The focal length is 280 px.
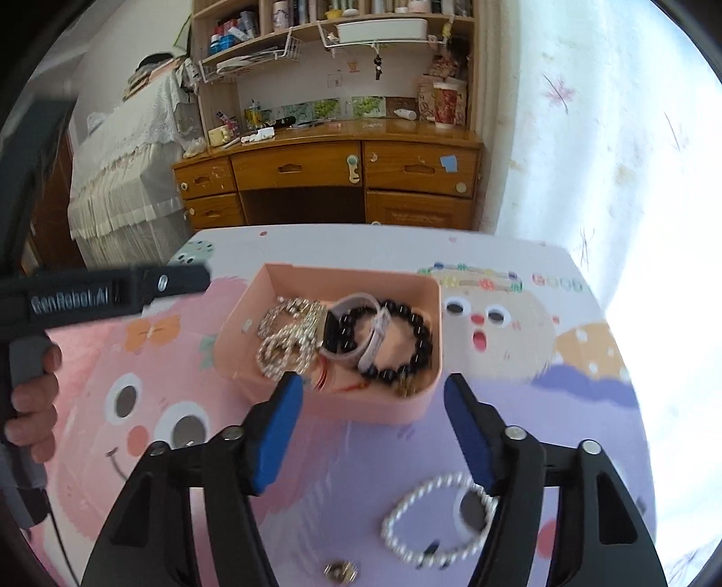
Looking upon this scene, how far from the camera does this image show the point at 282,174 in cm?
82.3

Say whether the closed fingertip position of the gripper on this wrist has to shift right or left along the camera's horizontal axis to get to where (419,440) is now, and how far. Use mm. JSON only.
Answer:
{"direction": "right", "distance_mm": 34}

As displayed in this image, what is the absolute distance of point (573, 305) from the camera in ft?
0.913

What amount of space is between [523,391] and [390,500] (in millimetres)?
144

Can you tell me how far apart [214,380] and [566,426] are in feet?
1.062

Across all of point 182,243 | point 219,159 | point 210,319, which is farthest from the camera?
point 182,243

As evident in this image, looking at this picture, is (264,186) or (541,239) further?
(264,186)

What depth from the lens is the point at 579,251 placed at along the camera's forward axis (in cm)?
33.2

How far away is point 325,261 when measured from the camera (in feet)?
1.149

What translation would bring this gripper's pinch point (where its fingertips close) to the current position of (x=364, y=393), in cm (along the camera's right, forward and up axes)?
(-0.8, 8.7, -3.0)

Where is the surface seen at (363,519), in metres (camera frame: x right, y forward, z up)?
(-0.006, 0.149, -0.142)

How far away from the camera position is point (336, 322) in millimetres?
254

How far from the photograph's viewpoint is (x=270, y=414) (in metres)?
0.082

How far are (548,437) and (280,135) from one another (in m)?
1.077

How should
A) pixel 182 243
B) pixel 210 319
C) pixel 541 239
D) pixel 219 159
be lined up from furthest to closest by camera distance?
pixel 182 243 → pixel 219 159 → pixel 541 239 → pixel 210 319

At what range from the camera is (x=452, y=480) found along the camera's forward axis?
0.163m

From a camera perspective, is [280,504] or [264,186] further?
[264,186]

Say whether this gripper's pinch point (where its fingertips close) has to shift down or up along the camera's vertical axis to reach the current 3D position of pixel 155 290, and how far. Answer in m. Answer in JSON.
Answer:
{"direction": "up", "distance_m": 0.046}

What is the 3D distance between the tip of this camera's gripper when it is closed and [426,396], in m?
0.058

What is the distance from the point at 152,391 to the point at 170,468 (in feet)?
0.791

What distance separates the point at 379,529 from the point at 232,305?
27.9 cm

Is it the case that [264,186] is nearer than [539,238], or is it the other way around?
[539,238]

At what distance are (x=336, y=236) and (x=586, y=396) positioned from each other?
37.5cm

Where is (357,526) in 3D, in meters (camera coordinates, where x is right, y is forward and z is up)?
(-0.011, 0.145, -0.145)

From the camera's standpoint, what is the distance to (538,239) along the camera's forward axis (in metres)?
0.435

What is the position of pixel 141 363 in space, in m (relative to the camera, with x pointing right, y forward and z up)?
(-0.276, 0.239, -0.063)

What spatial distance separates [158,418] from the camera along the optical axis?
19.4cm
